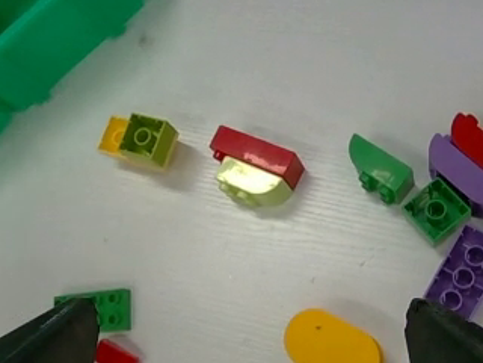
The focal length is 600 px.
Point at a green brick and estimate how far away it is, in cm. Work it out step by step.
Position in the image: (436, 210)
Edge pixels: (418, 227), (456, 193)
Size in the image = √((456 - 418)² + (227 - 193)²) = 51 px
Real size ≈ 3.3 cm
Depth = focal length × real size / size in the image = 600 × 3.3 / 51 = 38.8 cm
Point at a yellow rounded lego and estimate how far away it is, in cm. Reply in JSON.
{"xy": [332, 351], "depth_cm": 37.2}
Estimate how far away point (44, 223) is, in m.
0.501
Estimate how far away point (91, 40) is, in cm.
51.6
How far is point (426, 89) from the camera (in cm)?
42.8
